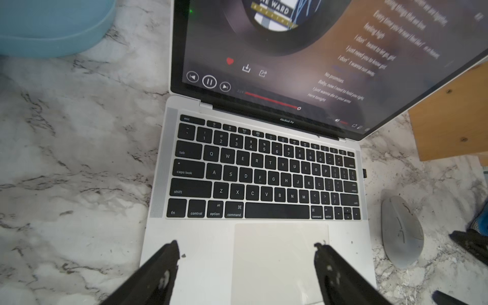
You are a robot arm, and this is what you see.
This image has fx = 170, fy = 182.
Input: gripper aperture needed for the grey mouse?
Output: 70 millimeters.
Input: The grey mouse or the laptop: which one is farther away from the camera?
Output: The grey mouse.
